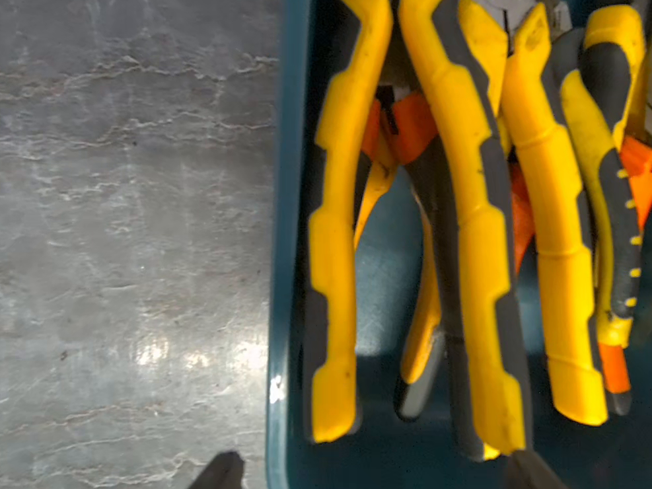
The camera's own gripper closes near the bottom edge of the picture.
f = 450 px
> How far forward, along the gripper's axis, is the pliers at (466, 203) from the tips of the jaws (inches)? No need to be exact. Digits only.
2
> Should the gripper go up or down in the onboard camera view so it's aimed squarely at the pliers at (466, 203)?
up
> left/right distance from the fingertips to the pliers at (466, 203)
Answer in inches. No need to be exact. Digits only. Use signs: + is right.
1
